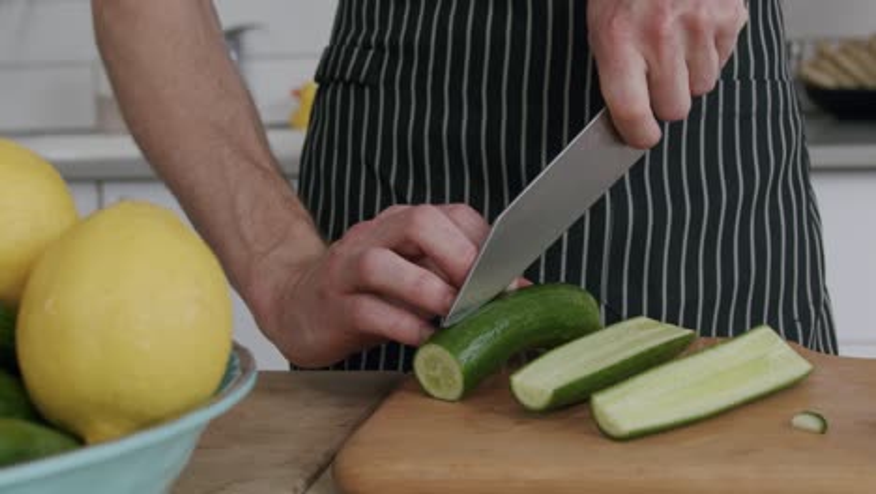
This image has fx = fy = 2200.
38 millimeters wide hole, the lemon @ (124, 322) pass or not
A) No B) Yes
A) No
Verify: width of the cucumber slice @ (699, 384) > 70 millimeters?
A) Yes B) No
B) No
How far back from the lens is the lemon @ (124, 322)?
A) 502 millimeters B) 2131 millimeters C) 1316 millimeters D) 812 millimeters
D) 812 millimeters
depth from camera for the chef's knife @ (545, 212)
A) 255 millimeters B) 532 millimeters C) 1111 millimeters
C) 1111 millimeters
